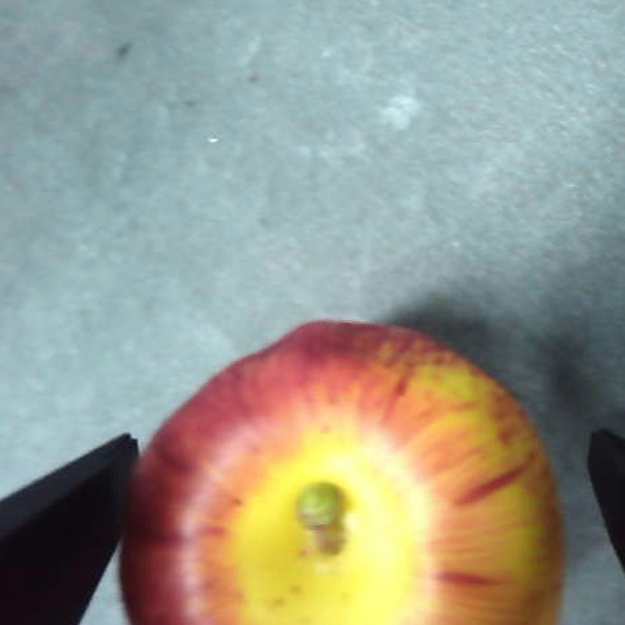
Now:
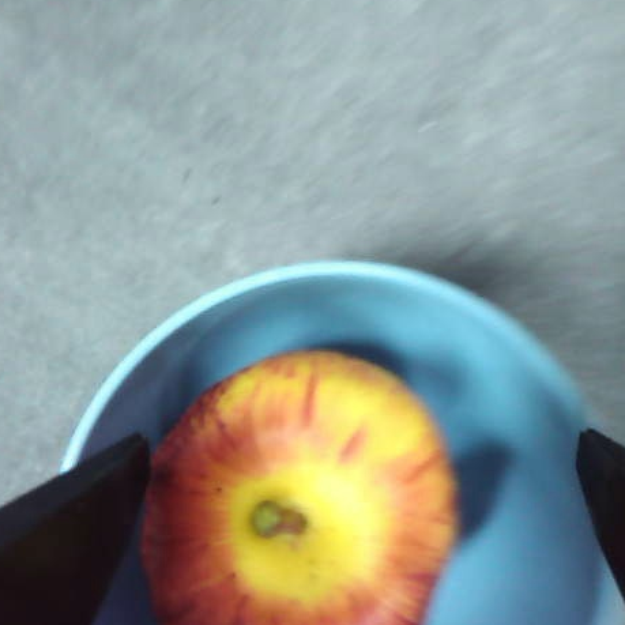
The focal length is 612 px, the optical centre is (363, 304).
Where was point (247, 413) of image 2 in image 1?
moved
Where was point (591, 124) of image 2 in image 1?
out of view
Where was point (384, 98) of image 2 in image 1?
out of view
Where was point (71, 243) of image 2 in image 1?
out of view
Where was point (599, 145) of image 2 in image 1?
out of view
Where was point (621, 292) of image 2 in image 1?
out of view
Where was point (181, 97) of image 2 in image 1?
out of view
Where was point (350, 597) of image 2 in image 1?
out of view
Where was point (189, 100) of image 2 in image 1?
out of view
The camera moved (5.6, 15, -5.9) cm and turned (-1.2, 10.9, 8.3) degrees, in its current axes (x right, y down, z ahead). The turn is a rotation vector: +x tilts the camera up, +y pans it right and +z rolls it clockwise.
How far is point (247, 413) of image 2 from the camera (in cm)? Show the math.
Match in image 1: it moved, so can't triangulate
Depth by eye ≈ 12.3 cm
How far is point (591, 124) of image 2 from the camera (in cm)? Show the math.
Match in image 1: out of view, so can't triangulate
Depth by eye ≈ 19.6 cm
